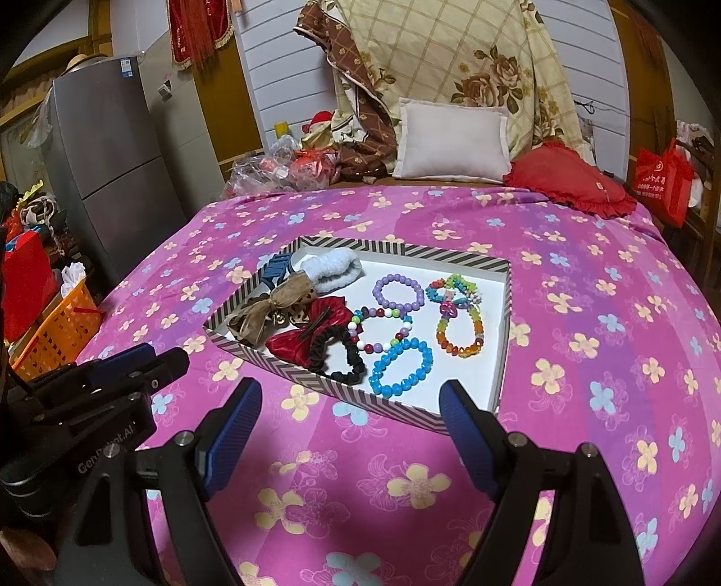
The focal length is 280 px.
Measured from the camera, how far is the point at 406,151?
33.01 inches

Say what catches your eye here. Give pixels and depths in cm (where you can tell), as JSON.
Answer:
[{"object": "striped tray", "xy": [253, 352], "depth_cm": 26.6}, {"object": "pink floral bedspread", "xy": [586, 316]}]

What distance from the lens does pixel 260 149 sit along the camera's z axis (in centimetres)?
119.3

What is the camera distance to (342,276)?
0.373 m

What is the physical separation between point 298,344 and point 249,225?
0.506m

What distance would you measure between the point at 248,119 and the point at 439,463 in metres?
1.515

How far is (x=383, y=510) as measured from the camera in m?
0.164

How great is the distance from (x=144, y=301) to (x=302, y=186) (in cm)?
63.9

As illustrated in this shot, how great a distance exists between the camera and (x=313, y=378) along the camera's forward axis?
23.5cm

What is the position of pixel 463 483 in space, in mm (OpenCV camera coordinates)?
(89, 134, 167)

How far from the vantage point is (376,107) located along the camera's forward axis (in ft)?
2.666

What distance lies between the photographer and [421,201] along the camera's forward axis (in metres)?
0.555

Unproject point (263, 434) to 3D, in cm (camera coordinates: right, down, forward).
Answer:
(-7.9, 11.8, 23.1)

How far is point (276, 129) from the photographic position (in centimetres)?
105.9

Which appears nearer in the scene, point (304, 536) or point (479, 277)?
point (304, 536)

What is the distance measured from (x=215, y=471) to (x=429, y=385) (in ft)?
0.699

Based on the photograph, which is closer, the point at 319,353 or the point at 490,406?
the point at 490,406

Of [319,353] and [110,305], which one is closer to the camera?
[319,353]
